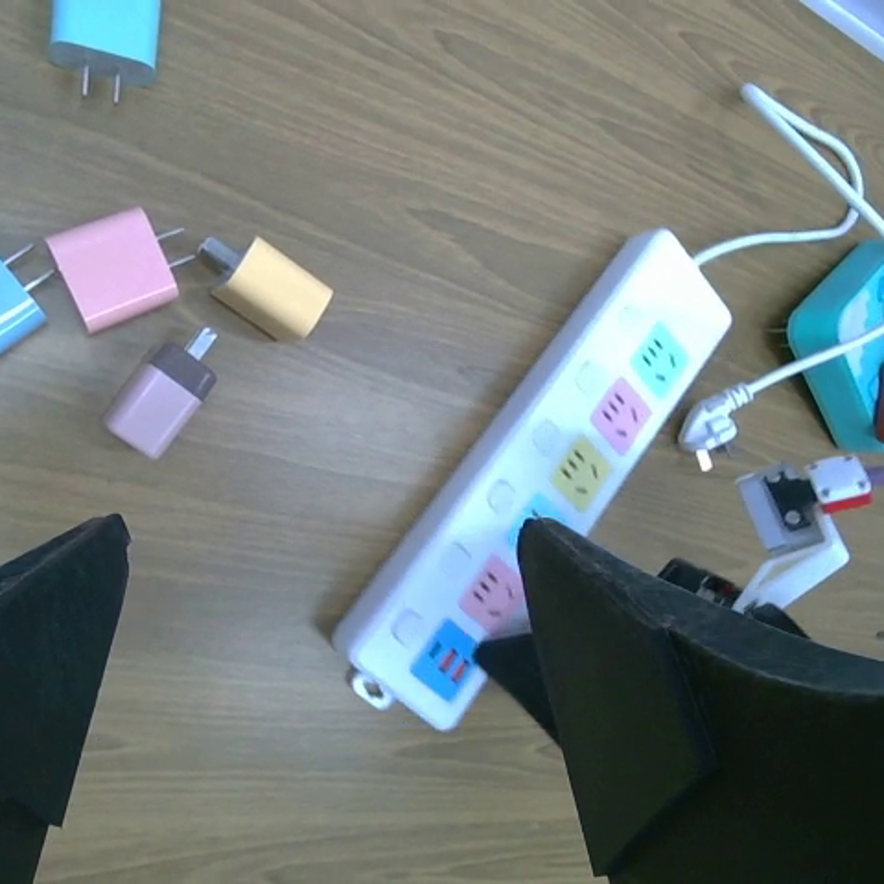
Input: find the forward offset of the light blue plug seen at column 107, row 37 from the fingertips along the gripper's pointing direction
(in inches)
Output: 9.1 inches.
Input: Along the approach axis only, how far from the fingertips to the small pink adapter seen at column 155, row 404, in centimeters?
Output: 11.9 centimeters.
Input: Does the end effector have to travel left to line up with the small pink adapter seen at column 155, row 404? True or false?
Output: True.
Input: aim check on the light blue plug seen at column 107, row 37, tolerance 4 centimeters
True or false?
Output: False.
